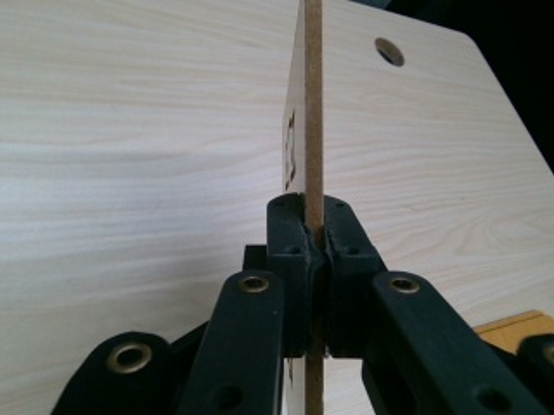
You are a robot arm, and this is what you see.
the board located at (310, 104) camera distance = 3.6 inches
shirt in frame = no
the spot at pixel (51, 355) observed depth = 7.6 inches
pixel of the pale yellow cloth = no pale yellow cloth in this image
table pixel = (80, 147)
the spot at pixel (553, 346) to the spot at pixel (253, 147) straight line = 10.9 inches
